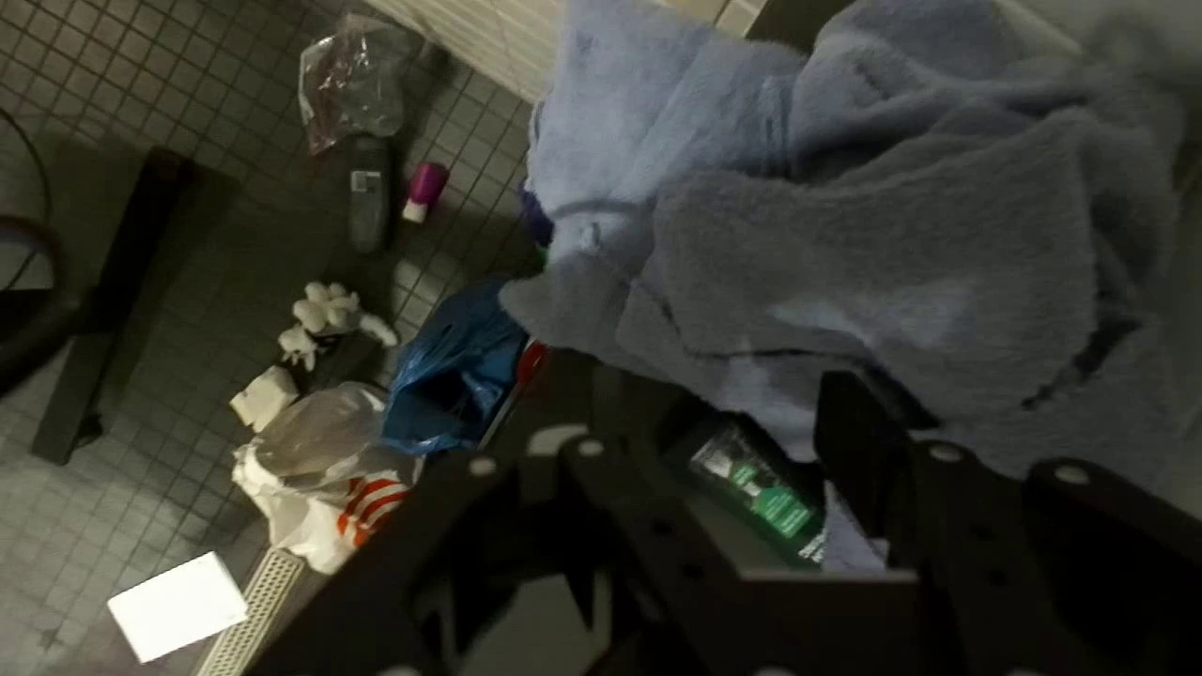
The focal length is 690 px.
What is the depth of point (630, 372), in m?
0.348
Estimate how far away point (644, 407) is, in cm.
34.9
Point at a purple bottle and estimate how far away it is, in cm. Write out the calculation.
Pixel: (427, 188)
Opposite edges: (410, 220), (437, 163)
Span in the image = √((437 − 410)² + (220 − 163)²) = 63 px
True span ≈ 11.6 cm
Distance from the camera = focal length × true span ÷ span in the image = 690 × 11.6 ÷ 63 = 127.0 cm
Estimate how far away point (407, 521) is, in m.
0.101
